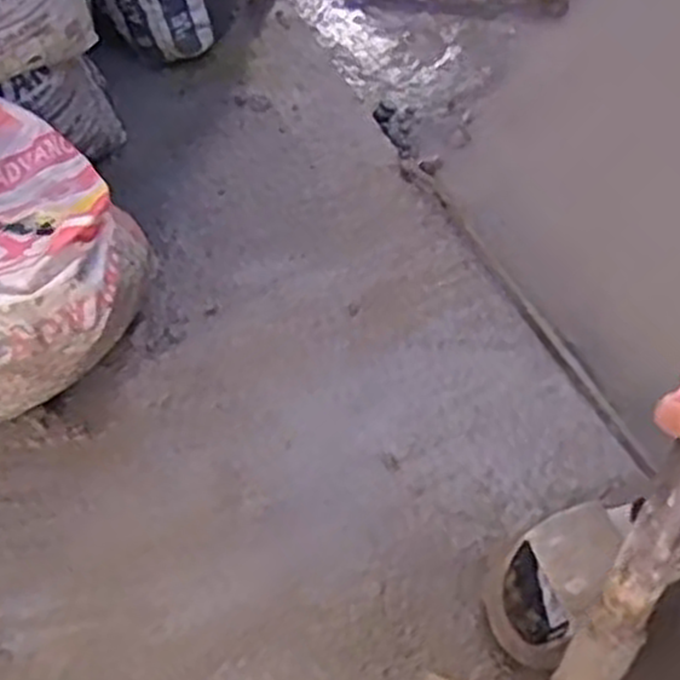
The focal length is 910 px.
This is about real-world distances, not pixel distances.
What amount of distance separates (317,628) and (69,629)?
0.260 metres

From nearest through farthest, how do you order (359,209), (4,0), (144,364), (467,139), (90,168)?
(4,0) < (90,168) < (144,364) < (359,209) < (467,139)

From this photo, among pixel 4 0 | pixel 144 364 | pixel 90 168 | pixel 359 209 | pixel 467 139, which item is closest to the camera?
pixel 4 0

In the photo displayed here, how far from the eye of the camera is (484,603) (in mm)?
987

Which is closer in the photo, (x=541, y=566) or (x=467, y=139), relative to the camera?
(x=541, y=566)

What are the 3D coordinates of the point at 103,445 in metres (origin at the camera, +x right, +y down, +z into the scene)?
(-0.278, 0.124, 1.059)

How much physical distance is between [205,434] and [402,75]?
2.191 ft

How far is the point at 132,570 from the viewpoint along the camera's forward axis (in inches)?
39.28

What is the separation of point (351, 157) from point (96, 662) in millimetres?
732

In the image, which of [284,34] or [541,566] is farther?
[284,34]

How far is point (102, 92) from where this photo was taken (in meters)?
1.186

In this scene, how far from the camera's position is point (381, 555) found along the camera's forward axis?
1.025 meters

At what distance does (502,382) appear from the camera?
3.755 ft

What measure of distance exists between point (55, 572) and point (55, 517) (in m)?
0.061

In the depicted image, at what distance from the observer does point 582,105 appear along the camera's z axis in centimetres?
141.0

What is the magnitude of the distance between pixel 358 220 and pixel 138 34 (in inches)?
16.63

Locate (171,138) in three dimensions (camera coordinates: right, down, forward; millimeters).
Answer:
(-242, -289, 1273)

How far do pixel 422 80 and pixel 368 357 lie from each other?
506 millimetres

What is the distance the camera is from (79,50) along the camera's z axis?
1.028 metres

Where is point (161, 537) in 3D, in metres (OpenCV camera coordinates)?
(-0.199, 0.219, 1.018)

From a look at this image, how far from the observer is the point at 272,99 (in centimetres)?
131.8

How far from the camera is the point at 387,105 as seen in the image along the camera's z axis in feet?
4.502

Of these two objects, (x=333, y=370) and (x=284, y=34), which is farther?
(x=284, y=34)
